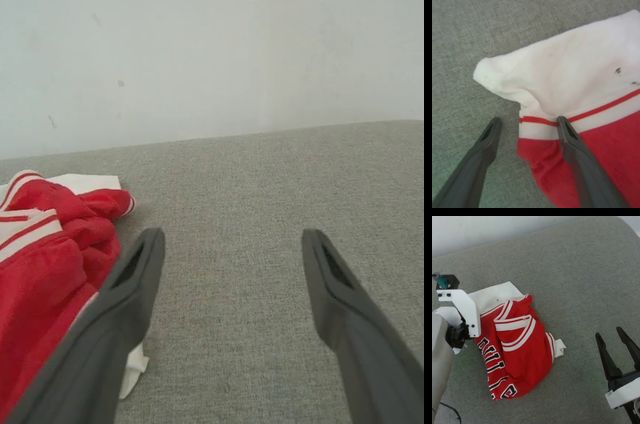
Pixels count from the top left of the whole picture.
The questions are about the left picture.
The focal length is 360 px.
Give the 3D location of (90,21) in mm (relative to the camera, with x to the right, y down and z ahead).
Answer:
(-162, -254, 476)

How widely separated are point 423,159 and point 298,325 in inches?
9.59

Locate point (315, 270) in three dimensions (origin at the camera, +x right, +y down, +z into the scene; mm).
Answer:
(27, 15, 94)

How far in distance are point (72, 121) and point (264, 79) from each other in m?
0.304

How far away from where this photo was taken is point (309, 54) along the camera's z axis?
1.614 ft

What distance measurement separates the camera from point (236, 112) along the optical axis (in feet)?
1.807

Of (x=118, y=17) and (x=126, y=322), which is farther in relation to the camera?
(x=118, y=17)

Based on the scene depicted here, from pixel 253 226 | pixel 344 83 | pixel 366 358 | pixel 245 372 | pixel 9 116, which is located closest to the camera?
pixel 366 358

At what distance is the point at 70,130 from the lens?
0.583m

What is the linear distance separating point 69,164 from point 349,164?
0.307 metres

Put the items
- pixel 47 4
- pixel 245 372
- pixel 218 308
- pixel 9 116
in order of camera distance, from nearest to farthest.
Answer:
pixel 245 372
pixel 218 308
pixel 47 4
pixel 9 116

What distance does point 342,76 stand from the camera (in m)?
0.509

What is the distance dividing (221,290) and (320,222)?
98mm

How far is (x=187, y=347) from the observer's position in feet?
0.687

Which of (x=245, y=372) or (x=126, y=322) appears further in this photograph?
(x=245, y=372)

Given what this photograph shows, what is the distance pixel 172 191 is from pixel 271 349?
0.175 metres

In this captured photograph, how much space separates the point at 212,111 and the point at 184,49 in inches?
3.91

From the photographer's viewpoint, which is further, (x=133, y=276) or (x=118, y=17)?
(x=118, y=17)

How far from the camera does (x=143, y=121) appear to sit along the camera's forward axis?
569 mm

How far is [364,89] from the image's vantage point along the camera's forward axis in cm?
52.0

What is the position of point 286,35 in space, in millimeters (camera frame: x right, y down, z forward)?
(101, -241, 476)

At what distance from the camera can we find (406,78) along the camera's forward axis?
0.506 m

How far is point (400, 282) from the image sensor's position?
0.227 metres
